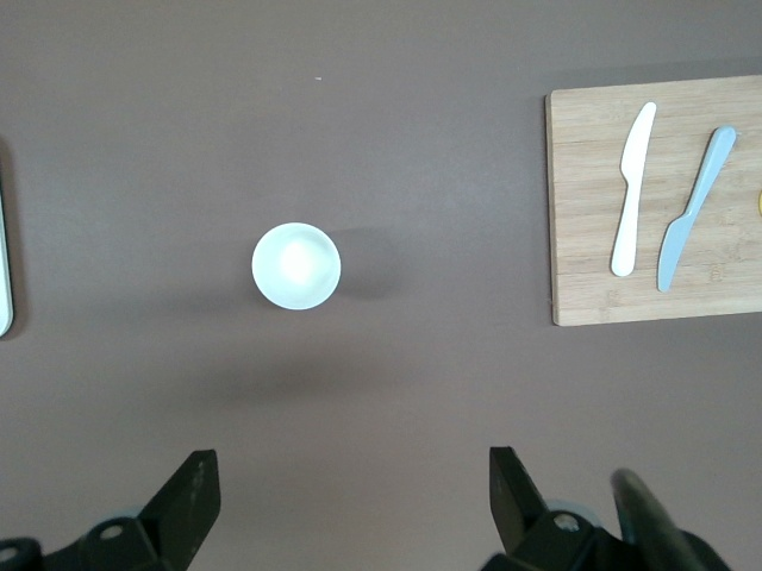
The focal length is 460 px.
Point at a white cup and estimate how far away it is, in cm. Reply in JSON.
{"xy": [294, 261], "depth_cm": 43.8}
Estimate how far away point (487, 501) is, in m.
0.511
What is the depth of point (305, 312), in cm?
48.5
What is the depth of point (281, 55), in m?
0.456
